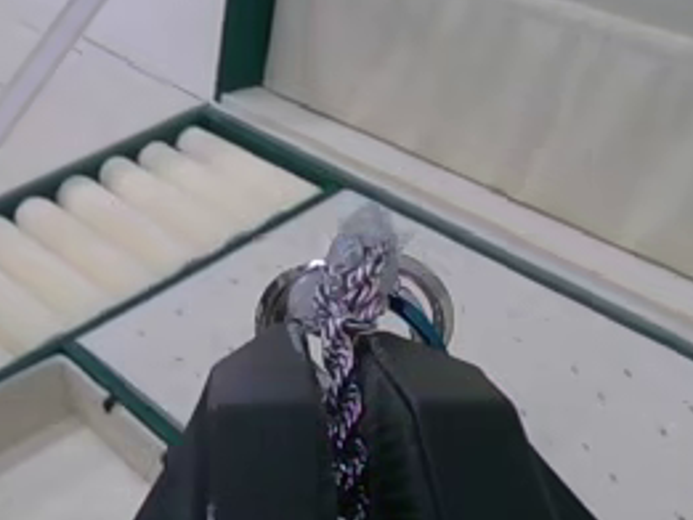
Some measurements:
Input: Is the surface at <646, 261> farther from the camera than the surface at <293, 11>, or is it the other way around?
[A] the surface at <646, 261> [B] the surface at <293, 11>
Output: [B]
Input: Please tell me the depth of the surface at <434, 147> as seen from the camera.
[A] 217 mm [B] 637 mm [C] 445 mm [D] 311 mm
Output: [D]
Input: How far into the scene is the surface at <420, 118>, counting from the camera?
[A] 69 mm [B] 32 mm [C] 146 mm [D] 311 mm
Output: [D]
Input: Camera distance of the surface at <556, 43>?
[A] 130 mm [B] 89 mm [C] 275 mm [D] 189 mm
Output: [C]
Input: Camera distance of the surface at <245, 242>?
[A] 271 mm [B] 388 mm
Output: [A]
